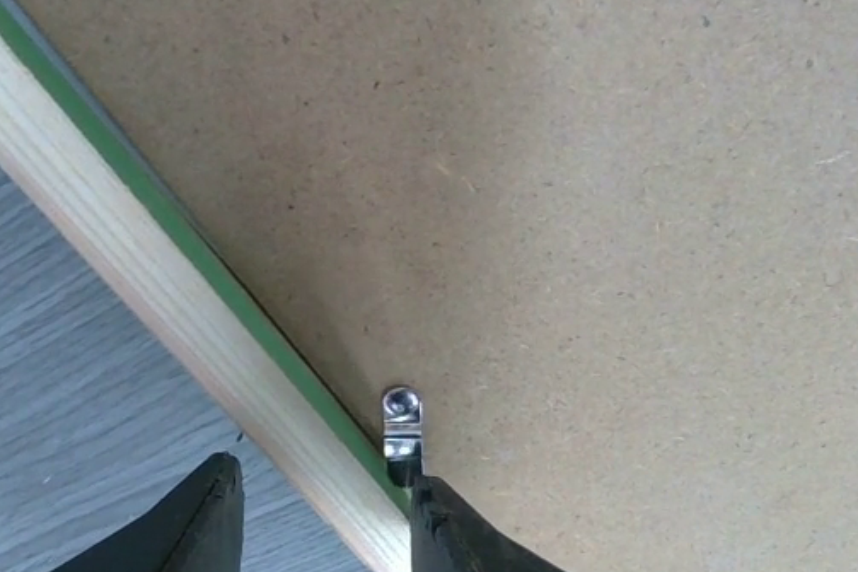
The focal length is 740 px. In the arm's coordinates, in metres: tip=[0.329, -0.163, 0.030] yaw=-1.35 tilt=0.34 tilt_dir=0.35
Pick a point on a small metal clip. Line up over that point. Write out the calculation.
Small metal clip: pixel (398, 400)
Spot straight below the gripper: (325, 484)
Offset right in the image ≈ 0.014 m
Offset up in the image ≈ 0.017 m
Image right, in the arm's axes = (cos(yaw), sin(yaw)) = (cos(-1.35), sin(-1.35)) = (0.219, -0.976)
Image up, in the arm's axes = (-sin(yaw), cos(yaw)) = (0.976, 0.219)
Move = offset right × image right + offset up × image up = 0.014 × (0.219, -0.976) + 0.017 × (0.976, 0.219) = (0.020, -0.010) m
Target = tip + move = (0.329, -0.163) + (0.020, -0.010) = (0.349, -0.173) m
Length of the move = √(0.020² + (-0.010)²) = 0.022 m
Lined up before moving (within 0.02 m)? 0.022 ≥ 0.02, so no
